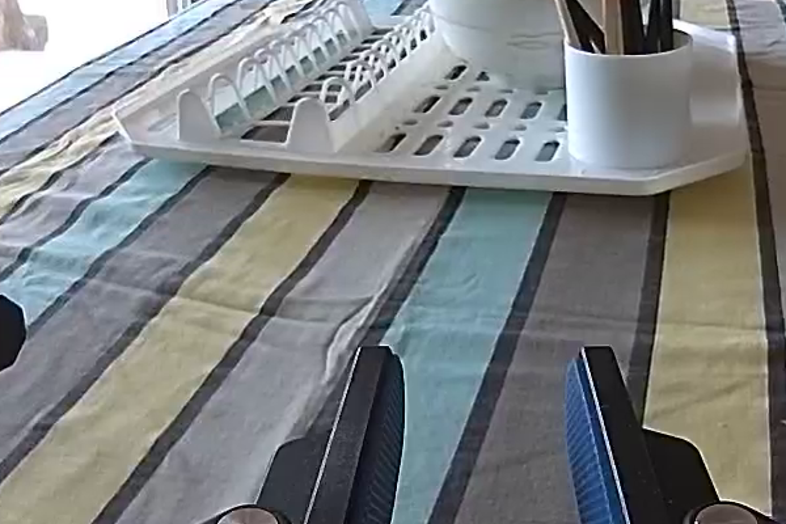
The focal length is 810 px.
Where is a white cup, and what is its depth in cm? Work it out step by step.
Pixel: (625, 105)
Opposite edges: (566, 100), (689, 100)
Size in pixels = 689 - 566 = 123 px
True size ≈ 6.3 cm
Depth = focal length × true size / size in pixels = 810 × 6.3 / 123 = 41.5 cm
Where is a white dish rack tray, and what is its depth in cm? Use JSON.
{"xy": [275, 151], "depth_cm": 44.7}
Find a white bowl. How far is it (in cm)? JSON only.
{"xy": [491, 13], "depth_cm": 48.3}
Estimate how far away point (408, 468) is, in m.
0.249
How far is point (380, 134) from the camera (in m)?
0.477
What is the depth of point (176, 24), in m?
0.791
